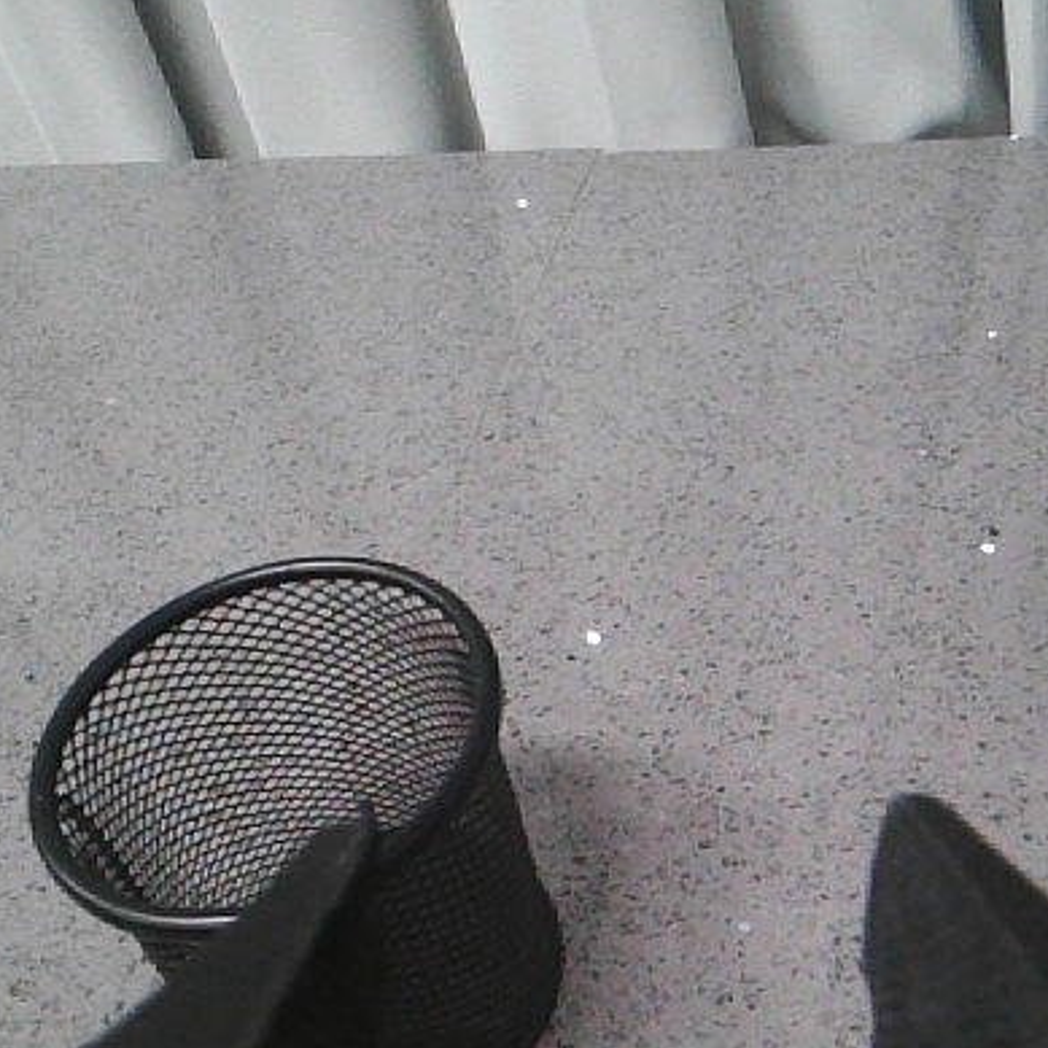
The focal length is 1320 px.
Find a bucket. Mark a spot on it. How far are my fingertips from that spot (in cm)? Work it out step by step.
Where the fingertips would meet: pixel (635, 906), depth: about 11.7 cm
Bucket: pixel (278, 777), depth: about 31.6 cm
Forward = object depth - fingertip depth = 31.6 - 11.7 = 19.9 cm
Right of the fingertips: about -8.4 cm
Down from the fingertips: about 2.3 cm
Distance = sqrt(forward^2 + right^2 + down^2) = sqrt(19.9^2 + (-8.4)^2 + 2.3^2) = 21.7 cm
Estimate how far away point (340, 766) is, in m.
0.323
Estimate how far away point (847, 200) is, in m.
0.551
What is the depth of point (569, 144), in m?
0.637
